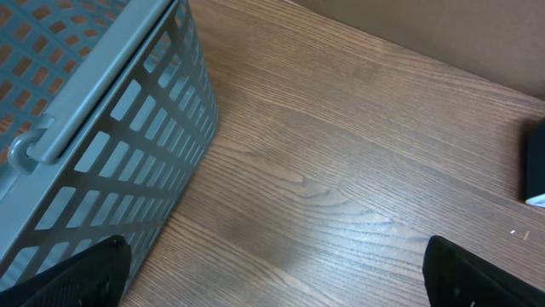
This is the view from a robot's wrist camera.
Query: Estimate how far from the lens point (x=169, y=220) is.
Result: 380 mm
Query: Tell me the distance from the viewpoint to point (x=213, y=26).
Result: 457 mm
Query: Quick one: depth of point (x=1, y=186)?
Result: 379 mm
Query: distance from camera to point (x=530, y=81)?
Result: 384 mm
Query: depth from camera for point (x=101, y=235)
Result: 207 mm
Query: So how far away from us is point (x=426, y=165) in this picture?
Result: 385 mm
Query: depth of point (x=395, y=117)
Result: 404 mm
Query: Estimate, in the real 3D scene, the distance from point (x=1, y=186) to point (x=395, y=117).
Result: 565 mm
